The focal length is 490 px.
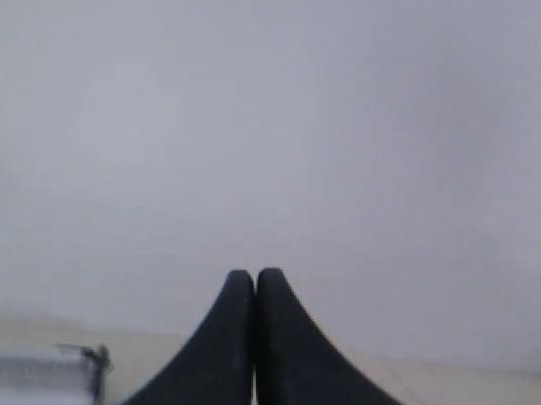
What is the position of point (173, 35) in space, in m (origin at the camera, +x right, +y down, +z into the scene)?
(-0.122, -0.210, 0.606)

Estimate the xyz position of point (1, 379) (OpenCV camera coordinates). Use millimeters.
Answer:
(-249, 163, 465)

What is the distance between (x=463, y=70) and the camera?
0.69m

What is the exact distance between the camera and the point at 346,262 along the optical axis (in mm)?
740

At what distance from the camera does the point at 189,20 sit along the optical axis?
60.4 centimetres

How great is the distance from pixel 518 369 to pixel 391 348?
229 mm

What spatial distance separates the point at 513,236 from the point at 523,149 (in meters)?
0.14

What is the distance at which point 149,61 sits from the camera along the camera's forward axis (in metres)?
0.61

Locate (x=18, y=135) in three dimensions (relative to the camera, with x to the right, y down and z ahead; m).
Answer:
(-0.314, -0.084, 0.607)

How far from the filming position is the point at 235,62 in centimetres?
63.0

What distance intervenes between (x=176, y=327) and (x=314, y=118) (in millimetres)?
354

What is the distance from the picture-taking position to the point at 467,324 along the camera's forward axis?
0.81 m

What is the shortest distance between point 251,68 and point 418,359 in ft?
1.69

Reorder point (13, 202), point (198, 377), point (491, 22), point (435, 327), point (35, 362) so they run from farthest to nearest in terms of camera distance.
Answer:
point (435, 327)
point (491, 22)
point (13, 202)
point (35, 362)
point (198, 377)

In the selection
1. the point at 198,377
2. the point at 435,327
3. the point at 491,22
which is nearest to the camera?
the point at 198,377

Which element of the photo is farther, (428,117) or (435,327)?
(435,327)

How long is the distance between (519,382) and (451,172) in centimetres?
34.9

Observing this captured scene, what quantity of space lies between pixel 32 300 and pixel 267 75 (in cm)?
43.5

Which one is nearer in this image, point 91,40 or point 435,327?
point 91,40

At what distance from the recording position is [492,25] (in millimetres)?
676

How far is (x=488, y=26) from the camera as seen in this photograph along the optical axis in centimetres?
67.6

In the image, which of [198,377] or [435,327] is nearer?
[198,377]

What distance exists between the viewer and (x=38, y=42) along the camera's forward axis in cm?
58.1
